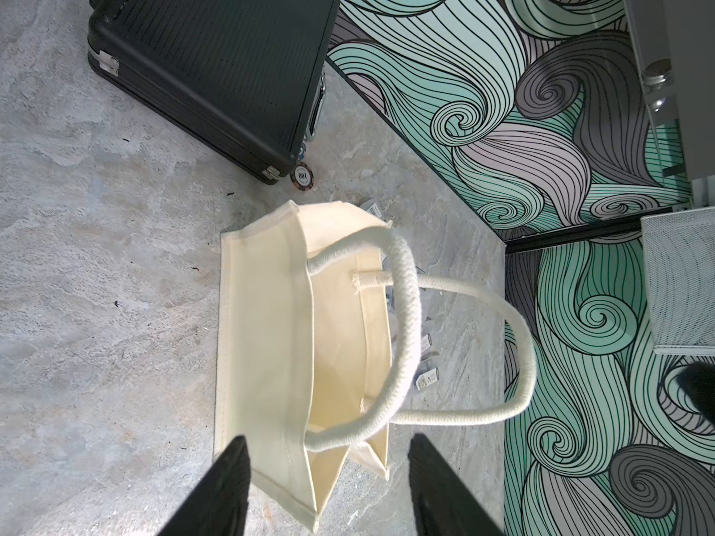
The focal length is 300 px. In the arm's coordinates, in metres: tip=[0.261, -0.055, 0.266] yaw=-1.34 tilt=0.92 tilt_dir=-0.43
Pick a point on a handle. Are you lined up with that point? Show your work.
Handle: at (404, 356)
Going straight down, the gripper lands at: (163, 375)
Error right in the image ≈ 0.048 m
Error up in the image ≈ 0.024 m
Image right, in the arm's axes = (cos(yaw), sin(yaw)) = (cos(-1.34), sin(-1.34)) = (0.229, -0.973)
Image up, in the arm's axes = (-sin(yaw), cos(yaw)) = (0.973, 0.229)
Move = error right × image right + error up × image up = 0.048 × (0.229, -0.973) + 0.024 × (0.973, 0.229) = (0.034, -0.041) m
New position = tip + move = (0.261, -0.055) + (0.034, -0.041) = (0.295, -0.096) m
Length of the move = √(0.034² + (-0.041)²) = 0.053 m
Lined up (within 0.02 m)? 0.053 ≥ 0.02, so no
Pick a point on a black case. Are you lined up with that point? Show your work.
Black case: at (220, 62)
Going straight down, the gripper lands at: (163, 375)
Error right in the image ≈ 0.013 m
Error up in the image ≈ 0.302 m
Image right, in the arm's axes = (cos(yaw), sin(yaw)) = (cos(-1.34), sin(-1.34)) = (0.229, -0.973)
Image up, in the arm's axes = (-sin(yaw), cos(yaw)) = (0.973, 0.229)
Move = error right × image right + error up × image up = 0.013 × (0.229, -0.973) + 0.302 × (0.973, 0.229) = (0.297, 0.057) m
New position = tip + move = (0.261, -0.055) + (0.297, 0.057) = (0.558, 0.002) m
Length of the move = √(0.297² + 0.057²) = 0.302 m
Lined up (within 0.02 m)? 0.302 ≥ 0.02, so no
